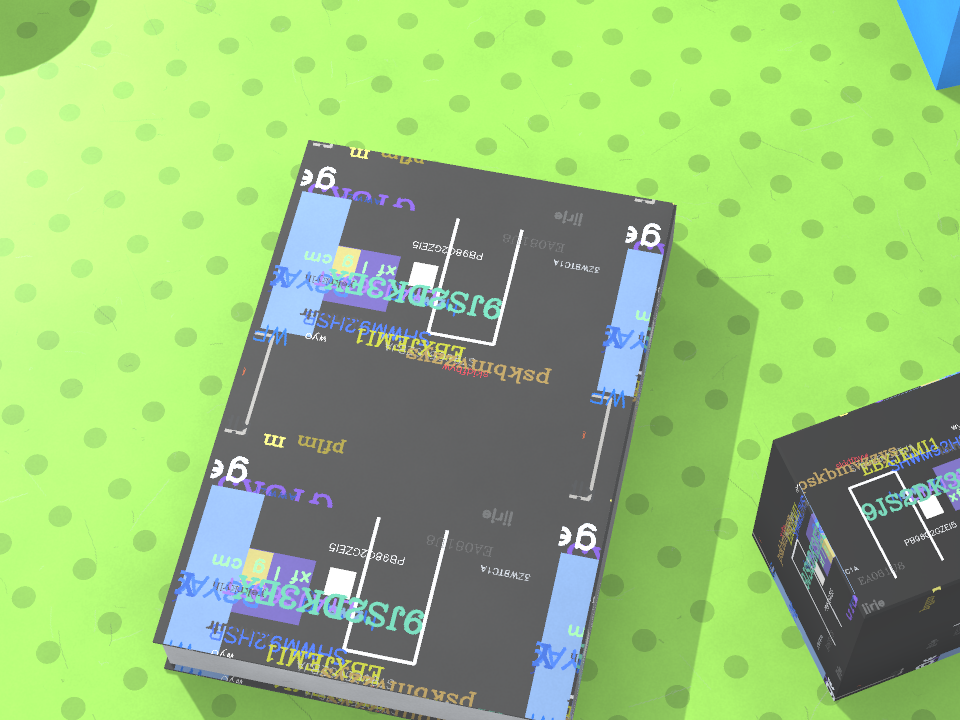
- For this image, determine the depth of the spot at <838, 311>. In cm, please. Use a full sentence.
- Measured from the camera, the spot at <838, 311> is 76.0 centimeters away.
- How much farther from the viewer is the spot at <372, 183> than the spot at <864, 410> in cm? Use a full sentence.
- Behind the spot at <864, 410>, at a greater camera distance, sits the spot at <372, 183>, by 10.2 centimeters.
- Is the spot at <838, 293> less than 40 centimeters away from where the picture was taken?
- No
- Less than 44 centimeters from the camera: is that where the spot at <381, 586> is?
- No
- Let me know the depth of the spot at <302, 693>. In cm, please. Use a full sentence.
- In this image, the depth of the spot at <302, 693> is roughly 69.6 centimeters.
